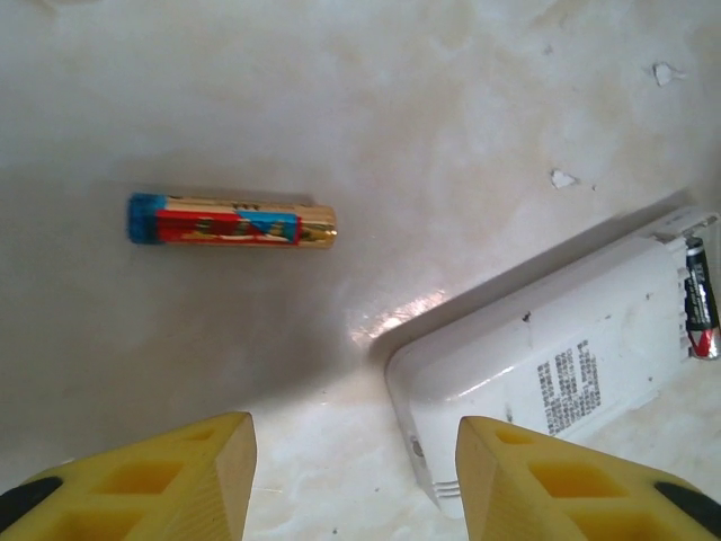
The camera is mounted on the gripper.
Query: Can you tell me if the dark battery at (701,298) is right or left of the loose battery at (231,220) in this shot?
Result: right
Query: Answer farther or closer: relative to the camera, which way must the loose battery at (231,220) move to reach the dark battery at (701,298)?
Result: farther
